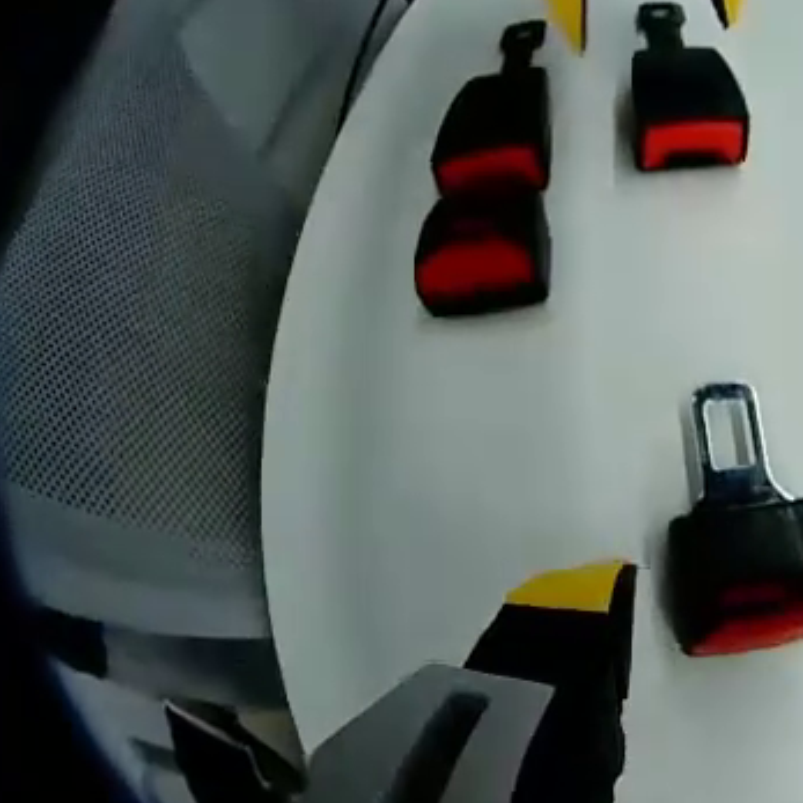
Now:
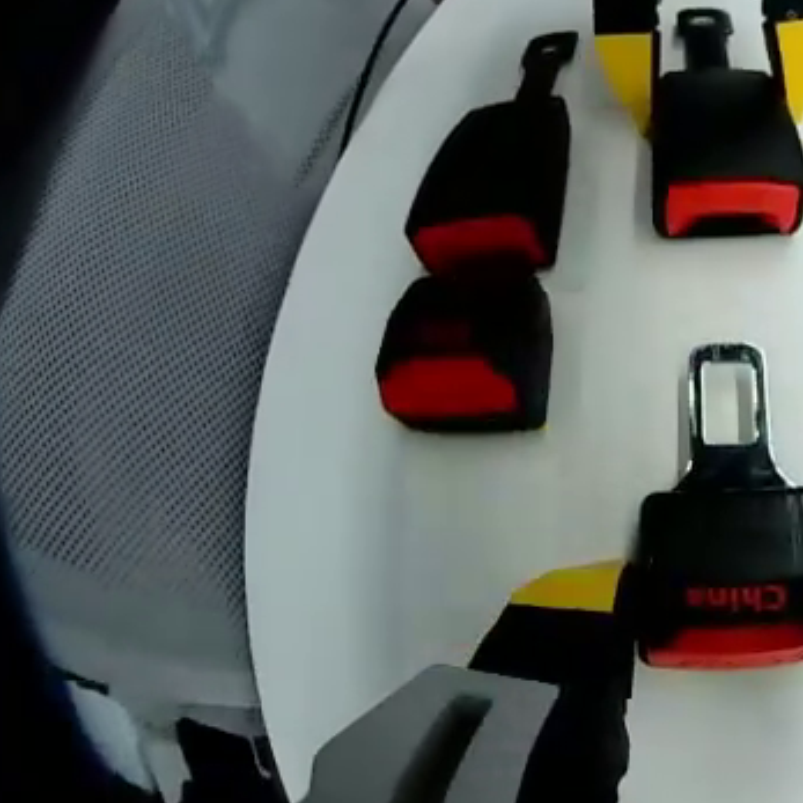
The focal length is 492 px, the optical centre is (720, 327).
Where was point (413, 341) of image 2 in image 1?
[447, 232]
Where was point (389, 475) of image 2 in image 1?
[412, 362]
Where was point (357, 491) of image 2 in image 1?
[381, 383]
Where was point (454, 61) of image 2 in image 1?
[437, 46]
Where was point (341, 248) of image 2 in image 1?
[353, 197]
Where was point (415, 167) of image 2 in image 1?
[415, 130]
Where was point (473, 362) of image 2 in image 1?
[495, 245]
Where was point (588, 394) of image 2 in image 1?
[580, 276]
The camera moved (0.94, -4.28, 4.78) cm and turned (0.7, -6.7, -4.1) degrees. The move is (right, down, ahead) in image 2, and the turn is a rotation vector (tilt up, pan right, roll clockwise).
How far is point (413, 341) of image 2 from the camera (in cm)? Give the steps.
Match in image 1: (447, 232)
Lens distortion: too large to triangulate
Depth ≈ 12.6 cm
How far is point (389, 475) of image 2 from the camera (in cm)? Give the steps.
Match in image 1: (412, 362)
Lens distortion: too large to triangulate
Depth ≈ 13.6 cm
